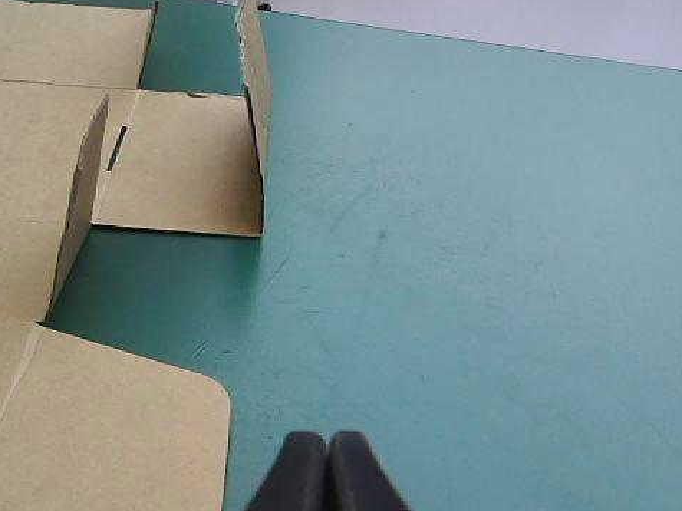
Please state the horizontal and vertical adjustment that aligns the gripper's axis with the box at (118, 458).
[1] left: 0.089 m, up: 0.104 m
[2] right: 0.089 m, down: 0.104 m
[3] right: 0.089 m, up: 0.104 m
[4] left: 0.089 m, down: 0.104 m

[4]

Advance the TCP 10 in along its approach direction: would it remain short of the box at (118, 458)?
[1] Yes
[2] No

[2]

